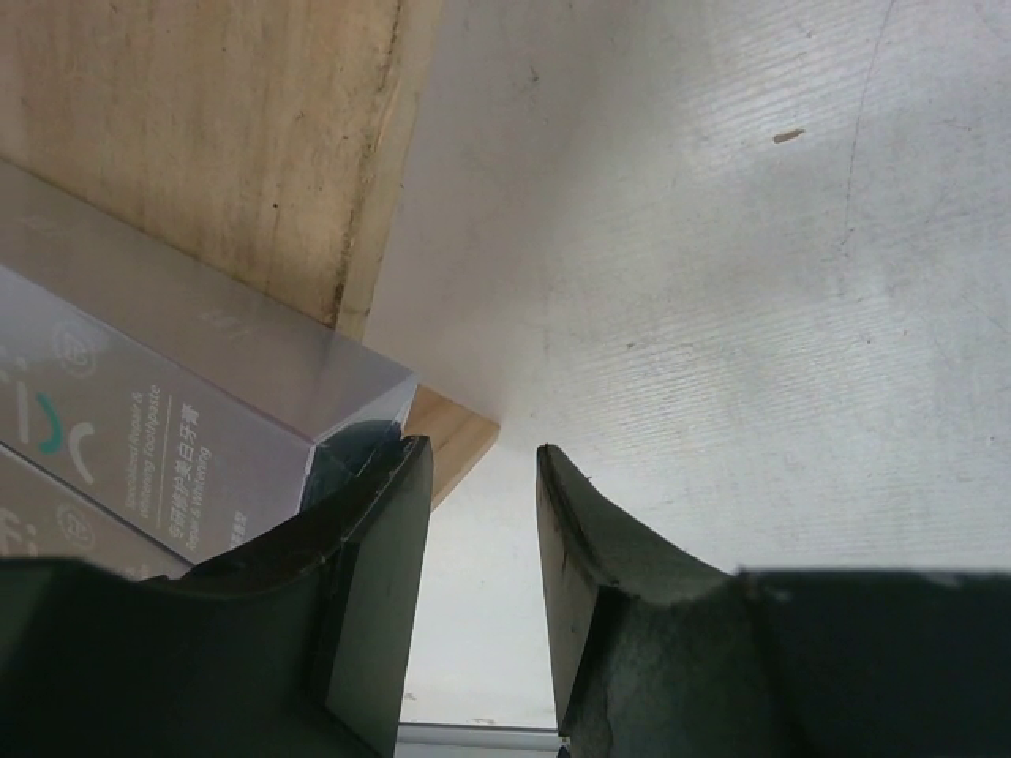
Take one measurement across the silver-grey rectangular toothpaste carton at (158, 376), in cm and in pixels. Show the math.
Real size ≈ 5.6 cm
Edge pixels: (96, 499), (213, 270)
Apparent size = √((213 − 96)² + (499 − 270)²) = 257 px
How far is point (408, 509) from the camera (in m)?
0.125
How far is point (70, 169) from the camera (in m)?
0.154
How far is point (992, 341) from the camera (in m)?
0.274
